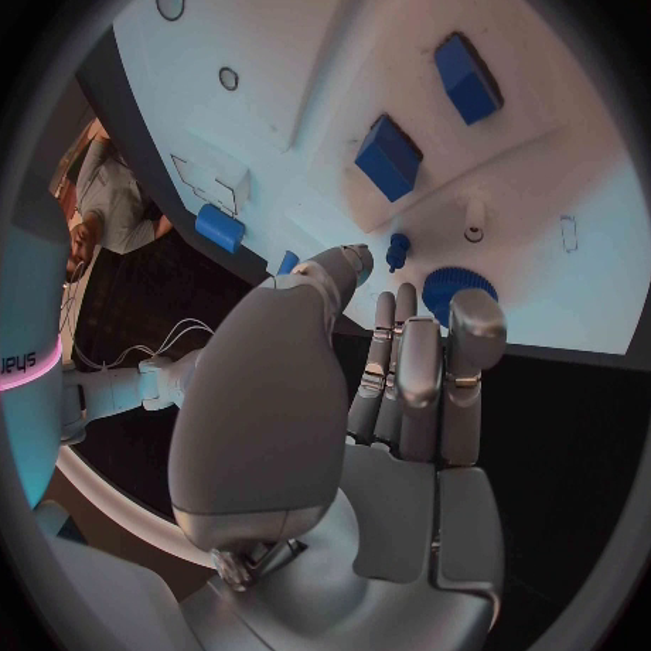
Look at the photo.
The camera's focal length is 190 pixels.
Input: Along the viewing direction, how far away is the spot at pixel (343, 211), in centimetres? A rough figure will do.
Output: It's roughly 12 centimetres from the lens.
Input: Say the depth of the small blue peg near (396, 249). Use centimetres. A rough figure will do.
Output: Roughly 12 centimetres.
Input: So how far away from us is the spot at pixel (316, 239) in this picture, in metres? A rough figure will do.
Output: About 0.18 metres.
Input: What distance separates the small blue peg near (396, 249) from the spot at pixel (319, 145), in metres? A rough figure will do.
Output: I get 0.07 metres.
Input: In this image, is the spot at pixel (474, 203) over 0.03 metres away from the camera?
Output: yep
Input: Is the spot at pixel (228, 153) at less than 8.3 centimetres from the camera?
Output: nope
